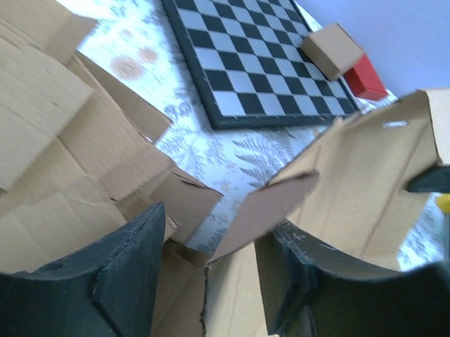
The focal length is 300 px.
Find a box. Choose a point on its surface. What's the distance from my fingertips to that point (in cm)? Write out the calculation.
Where the fingertips would meet: at (209, 209), depth ≈ 14.9 cm
Box: at (329, 45), depth ≈ 52.1 cm
Forward = object depth − fingertip depth = 52.1 − 14.9 = 37.2 cm
Right of the fingertips ≈ 20.3 cm
Down from the fingertips ≈ -23.7 cm
Total distance = √(forward² + right² + down²) = √(37.2² + 20.3² + (-23.7)²) = 48.6 cm
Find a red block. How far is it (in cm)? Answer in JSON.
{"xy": [362, 78], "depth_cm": 58.2}
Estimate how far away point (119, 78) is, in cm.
33.3
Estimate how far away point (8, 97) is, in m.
0.184
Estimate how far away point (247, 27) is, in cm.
47.4
